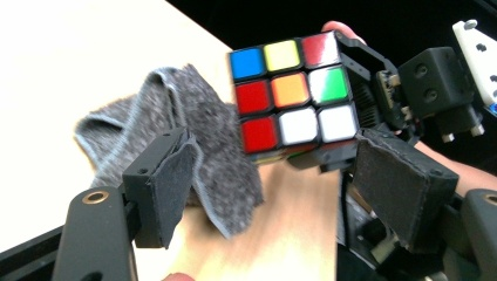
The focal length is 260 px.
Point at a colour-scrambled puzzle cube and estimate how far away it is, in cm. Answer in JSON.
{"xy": [288, 73], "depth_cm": 13.6}
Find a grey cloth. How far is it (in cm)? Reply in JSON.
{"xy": [176, 102], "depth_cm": 19.6}
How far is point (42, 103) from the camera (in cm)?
20.5
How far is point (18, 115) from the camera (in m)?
0.188
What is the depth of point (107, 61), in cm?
28.2
